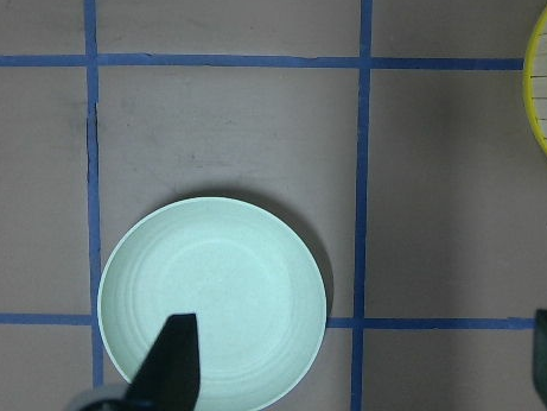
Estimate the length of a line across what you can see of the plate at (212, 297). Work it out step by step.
Physical size: about 20.1 cm
Edges: (109, 256), (319, 349)
Size in pixels = sqrt((319 - 109)^2 + (349 - 256)^2) = 230 px
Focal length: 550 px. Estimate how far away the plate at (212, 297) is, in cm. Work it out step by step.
Depth = focal length * physical size / size in pixels = 550 * 20.1 / 230 = 48.1 cm
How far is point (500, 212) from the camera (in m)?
0.500
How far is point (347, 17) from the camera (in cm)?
48.5
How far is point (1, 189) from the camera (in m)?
0.496
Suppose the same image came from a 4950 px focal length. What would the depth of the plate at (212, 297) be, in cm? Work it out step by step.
Depth = focal length * physical size / size in pixels = 4950 * 20.1 / 230 = 432.6 cm
